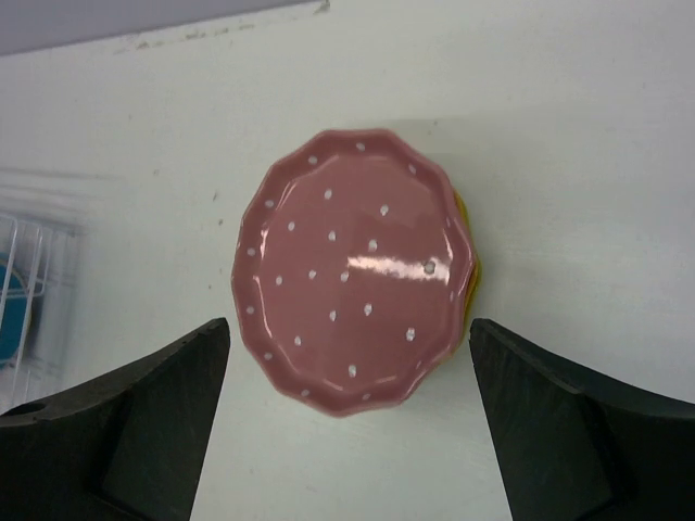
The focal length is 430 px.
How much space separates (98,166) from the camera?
1.629 feet

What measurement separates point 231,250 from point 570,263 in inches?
11.31

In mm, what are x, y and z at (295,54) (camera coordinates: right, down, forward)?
(-52, -190, 387)

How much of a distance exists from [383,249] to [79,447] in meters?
0.219

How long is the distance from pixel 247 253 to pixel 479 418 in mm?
207

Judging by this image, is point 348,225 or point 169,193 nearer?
point 348,225

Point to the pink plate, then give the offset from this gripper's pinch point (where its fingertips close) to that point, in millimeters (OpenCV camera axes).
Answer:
[350, 255], offset (0, -28, 136)

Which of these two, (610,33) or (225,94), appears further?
(225,94)

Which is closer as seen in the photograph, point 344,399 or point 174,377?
point 174,377

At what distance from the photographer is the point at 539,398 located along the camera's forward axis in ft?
0.307

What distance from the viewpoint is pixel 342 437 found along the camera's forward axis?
34.5 cm

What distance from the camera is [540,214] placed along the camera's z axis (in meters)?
0.294

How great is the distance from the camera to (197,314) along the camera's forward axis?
418mm

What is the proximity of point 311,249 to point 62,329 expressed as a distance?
389 mm

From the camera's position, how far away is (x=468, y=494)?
301 millimetres

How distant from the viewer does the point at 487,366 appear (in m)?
0.130

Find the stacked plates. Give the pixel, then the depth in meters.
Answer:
[356, 284], 0.282 meters

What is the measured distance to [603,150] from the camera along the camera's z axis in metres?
0.280

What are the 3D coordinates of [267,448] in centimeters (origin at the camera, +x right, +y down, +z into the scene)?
(-7.5, 16.3, 37.4)
